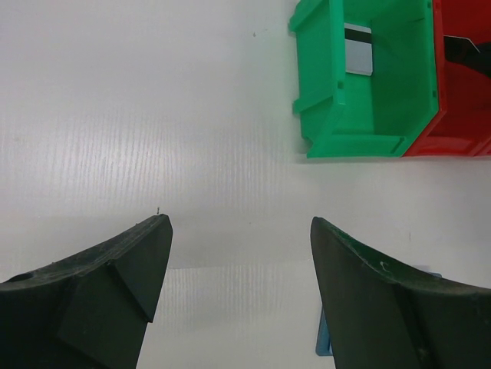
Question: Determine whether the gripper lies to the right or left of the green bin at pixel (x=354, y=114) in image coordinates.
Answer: Left.

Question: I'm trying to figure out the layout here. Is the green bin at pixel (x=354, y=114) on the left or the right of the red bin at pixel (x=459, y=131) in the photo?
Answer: Left.

